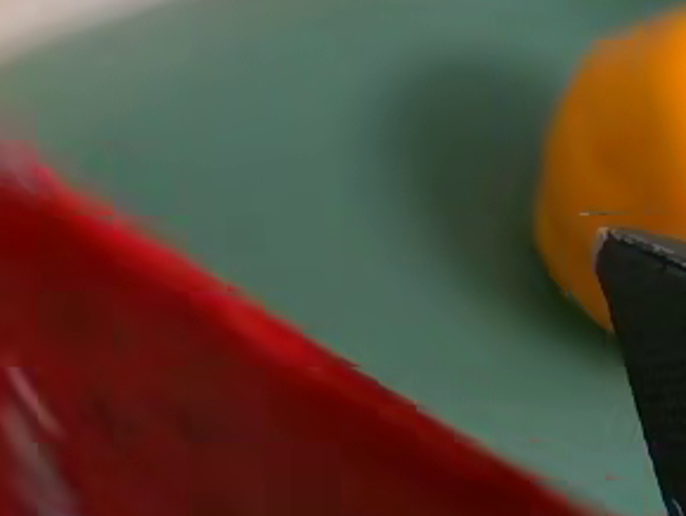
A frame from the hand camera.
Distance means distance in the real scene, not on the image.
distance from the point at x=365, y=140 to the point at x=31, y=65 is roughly 8.0 cm
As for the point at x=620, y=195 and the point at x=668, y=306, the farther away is the point at x=620, y=195.
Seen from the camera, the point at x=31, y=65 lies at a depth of 19.9 cm.
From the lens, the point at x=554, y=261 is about 20.6 cm away.
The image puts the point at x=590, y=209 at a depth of 19.1 cm.
